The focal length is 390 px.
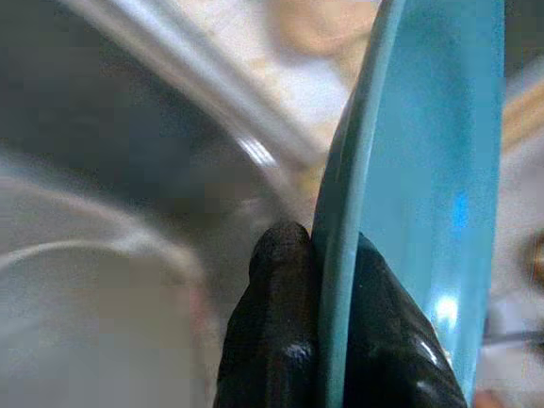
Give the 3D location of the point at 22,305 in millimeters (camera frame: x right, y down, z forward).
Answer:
(-176, 72, 271)

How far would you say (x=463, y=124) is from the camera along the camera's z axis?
0.194 meters

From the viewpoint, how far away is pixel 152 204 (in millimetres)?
383

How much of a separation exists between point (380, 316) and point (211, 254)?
357 millimetres

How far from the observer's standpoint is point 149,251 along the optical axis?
0.391 meters

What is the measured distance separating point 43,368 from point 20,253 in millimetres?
88

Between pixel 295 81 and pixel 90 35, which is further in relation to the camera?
pixel 295 81

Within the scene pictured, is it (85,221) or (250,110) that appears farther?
(250,110)

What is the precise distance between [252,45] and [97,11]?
0.167m

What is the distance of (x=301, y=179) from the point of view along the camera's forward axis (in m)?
0.450

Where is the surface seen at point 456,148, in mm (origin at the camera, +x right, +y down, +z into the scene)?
(96, -29, 196)

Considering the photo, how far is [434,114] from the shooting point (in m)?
0.171

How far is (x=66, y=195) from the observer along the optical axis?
0.337 metres

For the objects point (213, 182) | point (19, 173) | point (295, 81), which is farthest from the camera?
point (295, 81)

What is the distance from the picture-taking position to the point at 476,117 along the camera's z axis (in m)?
0.199

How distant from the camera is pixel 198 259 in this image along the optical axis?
1.344ft

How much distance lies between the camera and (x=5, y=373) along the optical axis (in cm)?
24.2

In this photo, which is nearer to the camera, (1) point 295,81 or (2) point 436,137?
(2) point 436,137

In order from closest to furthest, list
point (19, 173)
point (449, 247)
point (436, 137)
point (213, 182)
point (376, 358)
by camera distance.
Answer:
point (376, 358)
point (436, 137)
point (449, 247)
point (19, 173)
point (213, 182)

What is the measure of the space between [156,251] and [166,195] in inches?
2.41

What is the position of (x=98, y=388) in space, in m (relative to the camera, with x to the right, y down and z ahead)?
(-0.129, 0.137, 0.282)

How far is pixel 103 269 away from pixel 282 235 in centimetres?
30.5

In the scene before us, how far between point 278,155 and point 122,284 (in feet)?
0.699
